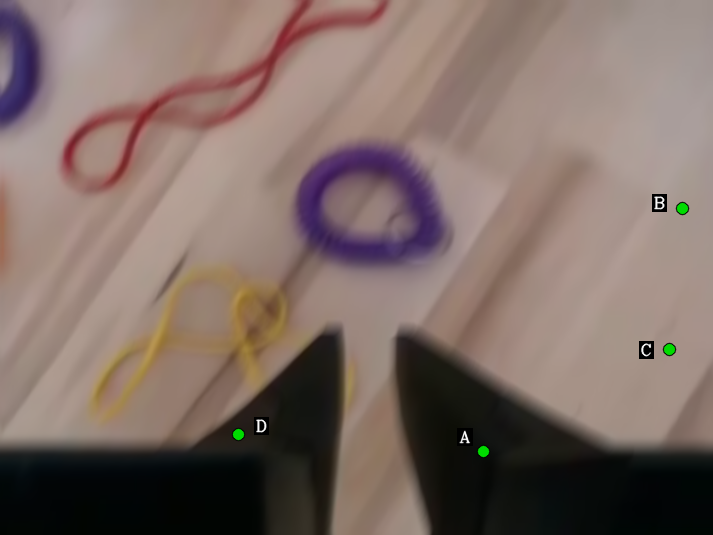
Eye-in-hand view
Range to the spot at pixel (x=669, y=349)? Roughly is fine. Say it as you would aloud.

Eighteen centimetres.

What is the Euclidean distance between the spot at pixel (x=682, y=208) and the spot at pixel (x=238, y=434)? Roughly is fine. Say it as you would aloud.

Nineteen centimetres.

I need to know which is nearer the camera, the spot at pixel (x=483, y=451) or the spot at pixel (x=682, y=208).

The spot at pixel (x=483, y=451).

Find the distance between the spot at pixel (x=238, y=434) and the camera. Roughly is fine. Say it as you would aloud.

Six centimetres.

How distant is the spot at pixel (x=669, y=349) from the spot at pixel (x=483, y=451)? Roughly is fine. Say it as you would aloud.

Fifteen centimetres.

